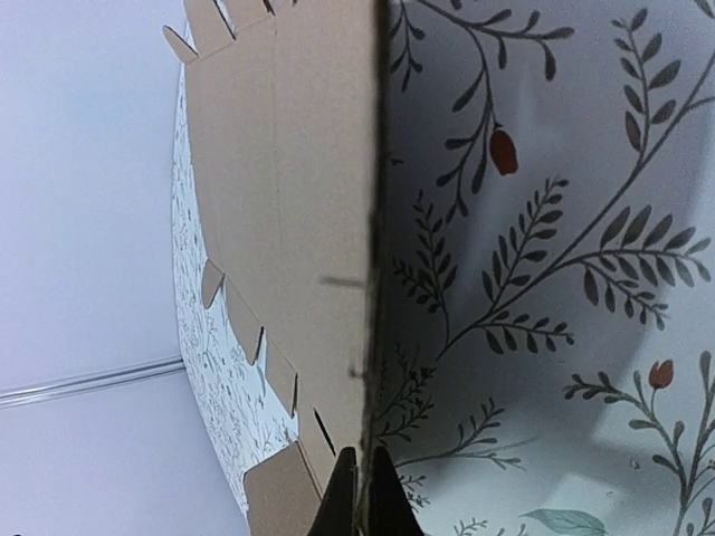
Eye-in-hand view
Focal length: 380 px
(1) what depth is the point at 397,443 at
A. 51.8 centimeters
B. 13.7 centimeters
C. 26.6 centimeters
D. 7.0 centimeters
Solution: B.
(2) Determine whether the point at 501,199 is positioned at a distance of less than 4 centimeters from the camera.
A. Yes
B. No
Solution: B.
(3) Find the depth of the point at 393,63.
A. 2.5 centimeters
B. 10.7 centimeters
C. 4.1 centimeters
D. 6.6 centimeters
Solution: B.
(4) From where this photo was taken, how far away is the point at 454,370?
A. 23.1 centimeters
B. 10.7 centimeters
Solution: B.
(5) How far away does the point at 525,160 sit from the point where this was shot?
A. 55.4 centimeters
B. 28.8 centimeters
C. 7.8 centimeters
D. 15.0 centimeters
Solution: C.
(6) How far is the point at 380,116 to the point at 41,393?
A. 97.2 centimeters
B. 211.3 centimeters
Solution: A.
